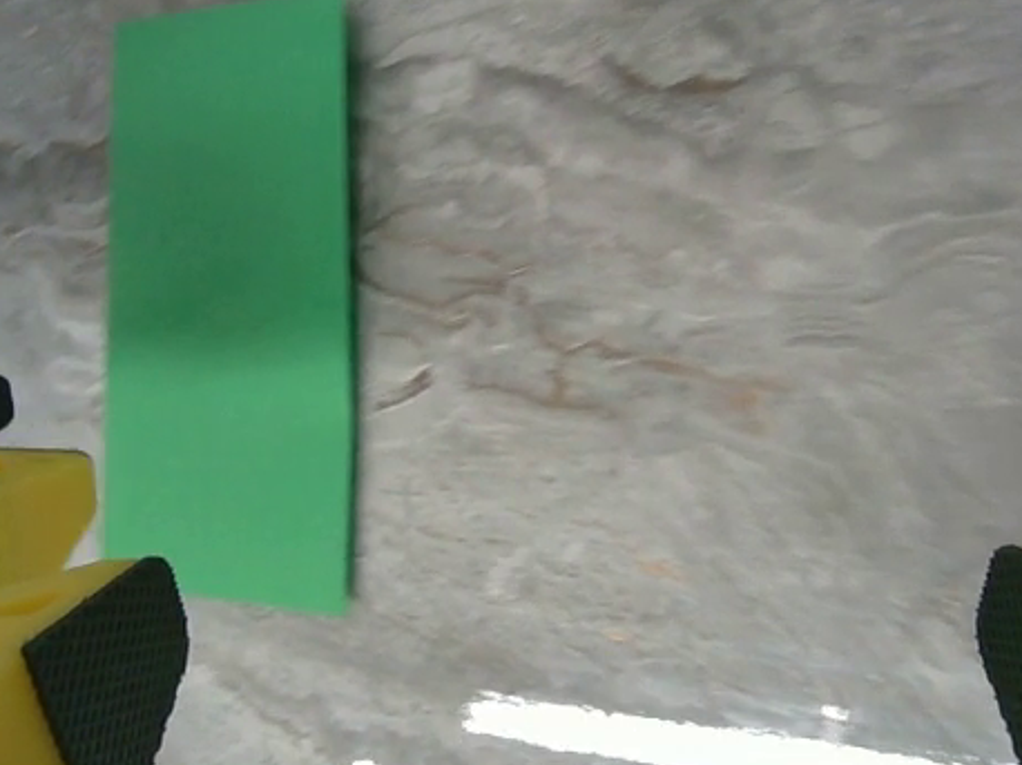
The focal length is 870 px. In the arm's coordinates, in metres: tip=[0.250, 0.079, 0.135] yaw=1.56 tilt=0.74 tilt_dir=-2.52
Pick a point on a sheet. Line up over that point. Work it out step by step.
Sheet: pixel (230, 297)
Going straight down, the gripper lands at: (837, 476)
Gap right in the picture ≈ -0.198 m
Gap up in the picture ≈ 0.053 m
Picture right, in the arm's axes = (cos(yaw), sin(yaw)) = (cos(1.56), sin(1.56)) = (0.011, 1.000)
Picture up, in the arm's axes = (-sin(yaw), cos(yaw)) = (-1.000, 0.011)
Move = gap right * picture right + gap up * picture up = -0.198 * (0.011, 1.000) + 0.053 * (-1.000, 0.011) = (-0.055, -0.197) m
Goal = tip + move = (0.250, 0.079) + (-0.055, -0.197) = (0.195, -0.118) m
Length of the move = sqrt((-0.055)^2 + (-0.197)^2) = 0.205 m
Lined up before the move (within 0.02 m)? 0.205 >= 0.02, so no
